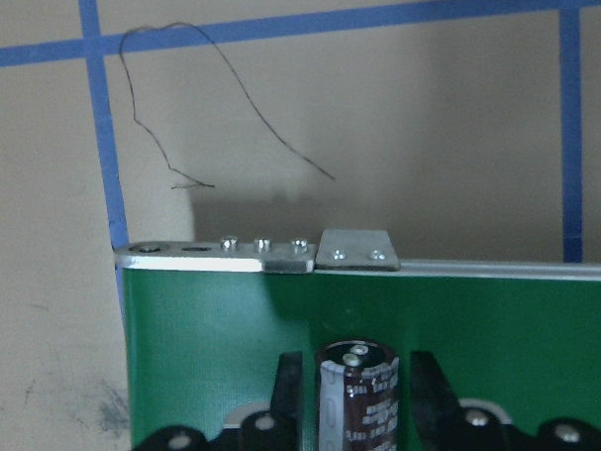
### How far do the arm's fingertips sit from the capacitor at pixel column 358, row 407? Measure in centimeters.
1.3 centimeters

